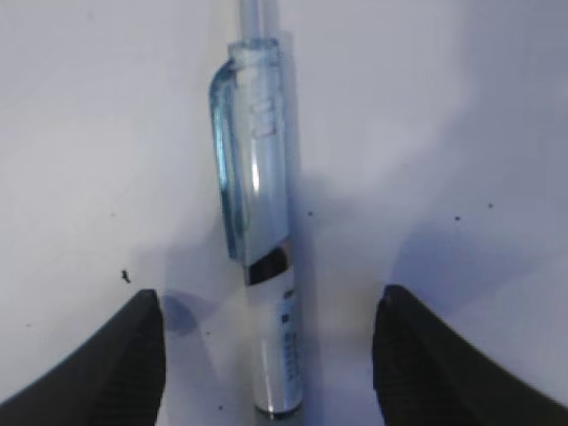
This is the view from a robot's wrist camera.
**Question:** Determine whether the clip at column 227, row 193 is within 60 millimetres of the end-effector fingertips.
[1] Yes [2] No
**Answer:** 1

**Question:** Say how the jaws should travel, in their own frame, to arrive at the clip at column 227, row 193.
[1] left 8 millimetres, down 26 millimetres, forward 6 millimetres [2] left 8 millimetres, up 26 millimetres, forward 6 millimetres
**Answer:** 2

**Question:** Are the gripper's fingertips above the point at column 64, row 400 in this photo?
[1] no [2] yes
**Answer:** 2

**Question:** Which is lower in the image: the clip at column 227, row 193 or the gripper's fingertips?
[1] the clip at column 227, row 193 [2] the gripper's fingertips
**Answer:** 2

